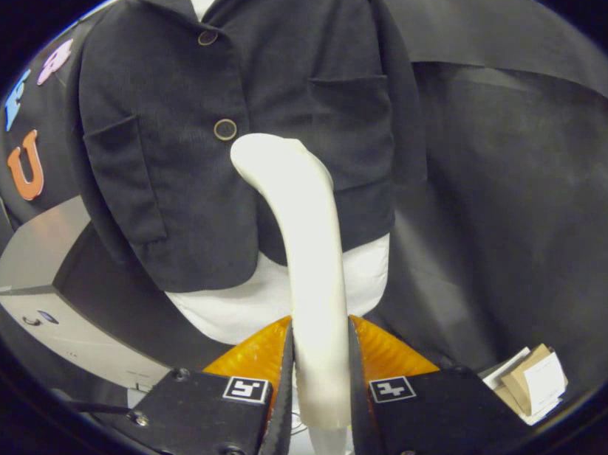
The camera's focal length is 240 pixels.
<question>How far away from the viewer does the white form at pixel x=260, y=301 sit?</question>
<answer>Around 29.9 centimeters.</answer>
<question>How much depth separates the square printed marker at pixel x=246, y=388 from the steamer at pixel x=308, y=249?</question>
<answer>6.5 centimeters.</answer>
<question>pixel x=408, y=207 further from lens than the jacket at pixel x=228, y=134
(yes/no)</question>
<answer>Yes</answer>
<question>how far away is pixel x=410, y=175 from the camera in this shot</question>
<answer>Estimated at 28.7 centimeters.</answer>
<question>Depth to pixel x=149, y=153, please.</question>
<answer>17.5 centimeters, roughly.</answer>
